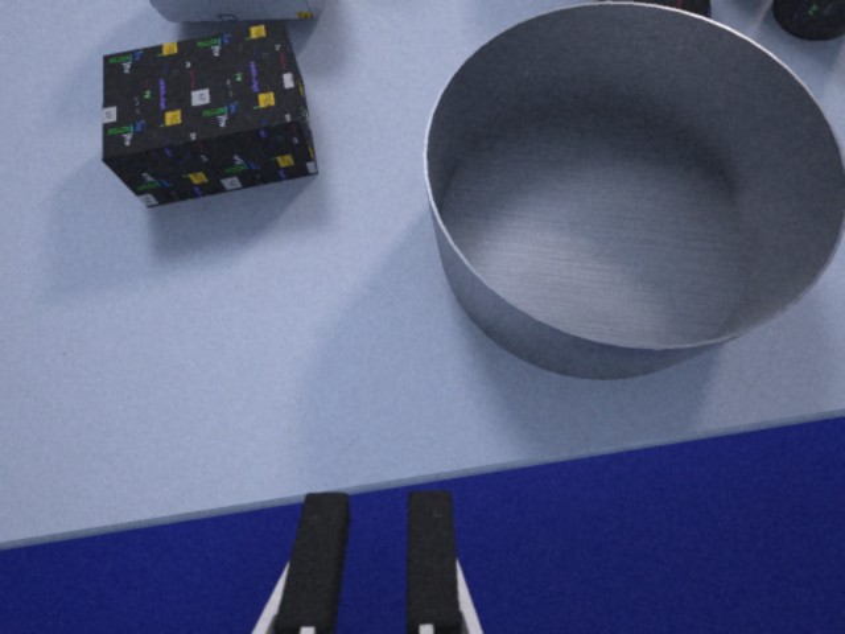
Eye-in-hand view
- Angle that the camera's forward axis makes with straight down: 21 degrees
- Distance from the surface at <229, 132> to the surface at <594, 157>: 0.214 meters
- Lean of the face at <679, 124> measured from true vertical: 6 degrees
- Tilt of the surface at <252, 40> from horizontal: 0 degrees
